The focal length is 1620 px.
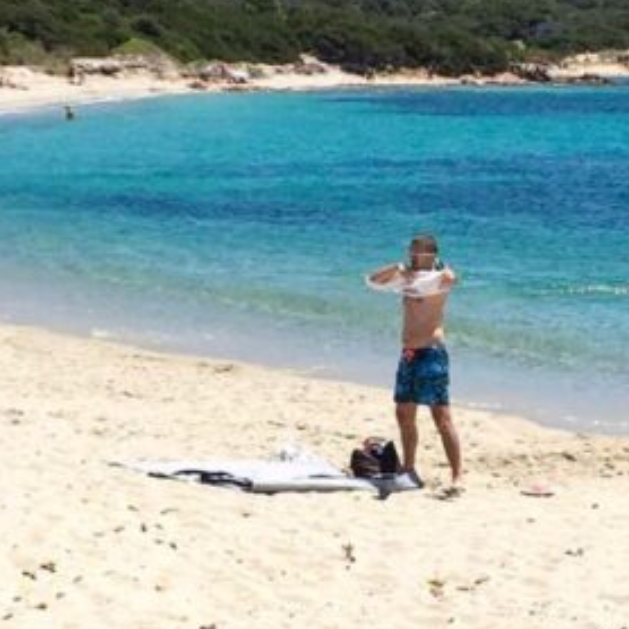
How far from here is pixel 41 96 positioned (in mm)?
75952

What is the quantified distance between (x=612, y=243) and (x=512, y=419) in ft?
50.0

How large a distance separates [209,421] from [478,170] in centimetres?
3575

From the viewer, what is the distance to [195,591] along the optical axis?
8096mm

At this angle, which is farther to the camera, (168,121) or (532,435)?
(168,121)

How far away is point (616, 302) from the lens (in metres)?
21.4

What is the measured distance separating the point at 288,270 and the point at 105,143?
29.8 meters

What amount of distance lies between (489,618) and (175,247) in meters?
20.2

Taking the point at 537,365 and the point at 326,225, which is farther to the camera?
the point at 326,225

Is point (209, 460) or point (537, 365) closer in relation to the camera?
point (209, 460)

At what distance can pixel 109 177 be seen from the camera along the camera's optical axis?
41.8m

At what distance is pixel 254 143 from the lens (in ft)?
187

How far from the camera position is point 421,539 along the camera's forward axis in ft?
31.5

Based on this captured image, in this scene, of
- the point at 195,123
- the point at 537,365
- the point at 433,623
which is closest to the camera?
the point at 433,623

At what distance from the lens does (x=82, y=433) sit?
40.5 ft

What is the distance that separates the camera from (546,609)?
27.6 feet

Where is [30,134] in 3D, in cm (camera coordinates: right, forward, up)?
(-971, 5661, 618)

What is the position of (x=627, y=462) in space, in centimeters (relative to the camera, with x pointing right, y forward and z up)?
(243, 1247, -115)

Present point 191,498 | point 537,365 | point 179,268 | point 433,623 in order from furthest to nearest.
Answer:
point 179,268
point 537,365
point 191,498
point 433,623

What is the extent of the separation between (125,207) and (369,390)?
19.9m

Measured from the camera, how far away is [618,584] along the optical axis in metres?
8.98

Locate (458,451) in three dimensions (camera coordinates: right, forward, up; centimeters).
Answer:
(97, 1096, -93)

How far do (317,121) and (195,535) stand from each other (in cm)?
6360
